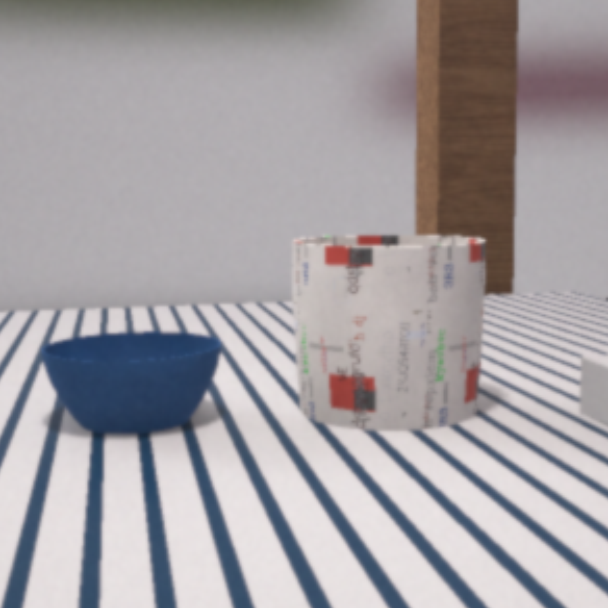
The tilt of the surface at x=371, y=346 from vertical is 2 deg.
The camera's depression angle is 7 deg.
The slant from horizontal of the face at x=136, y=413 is 60 deg.
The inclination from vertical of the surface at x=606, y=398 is 0 deg.
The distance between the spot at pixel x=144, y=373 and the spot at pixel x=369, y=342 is 88 mm.
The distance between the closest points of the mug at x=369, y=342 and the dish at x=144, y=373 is 32 mm.
